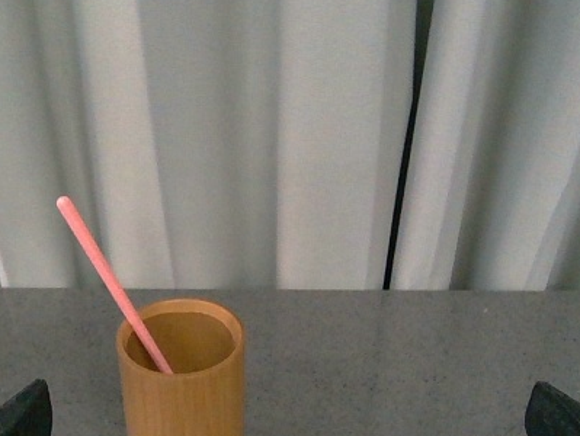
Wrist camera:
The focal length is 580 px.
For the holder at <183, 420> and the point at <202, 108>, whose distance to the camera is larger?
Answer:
The point at <202, 108> lies farther out.
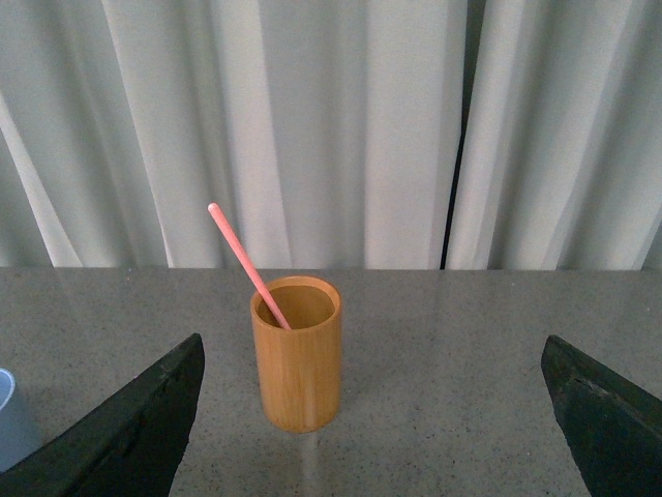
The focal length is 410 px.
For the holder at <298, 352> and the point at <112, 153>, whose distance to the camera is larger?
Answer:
The point at <112, 153> lies farther out.
